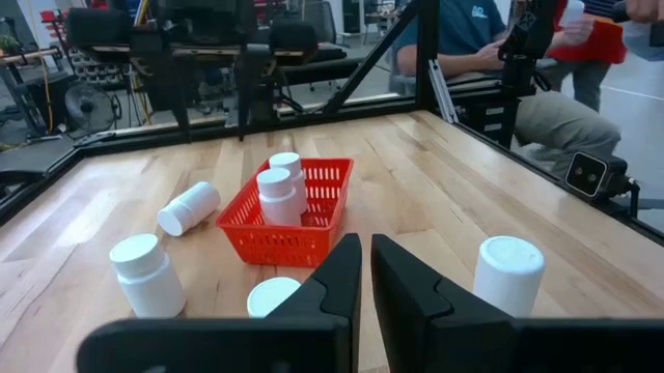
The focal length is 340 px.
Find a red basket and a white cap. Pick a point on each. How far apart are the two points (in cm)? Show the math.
Red basket: at (273, 245), depth ≈ 32.1 cm
White cap: at (275, 289), depth ≈ 20.8 cm
Difference across the image ≈ 2.4 cm
Depth difference = 32.1 - 20.8 = 11.3 cm
Total distance = √(difference across the image² + depth difference²) = √(2.4² + 11.3²) = 11.6 cm
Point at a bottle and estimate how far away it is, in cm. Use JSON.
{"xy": [148, 280], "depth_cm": 26.8}
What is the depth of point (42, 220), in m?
0.47
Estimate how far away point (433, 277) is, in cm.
7.4
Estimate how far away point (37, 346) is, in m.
0.29
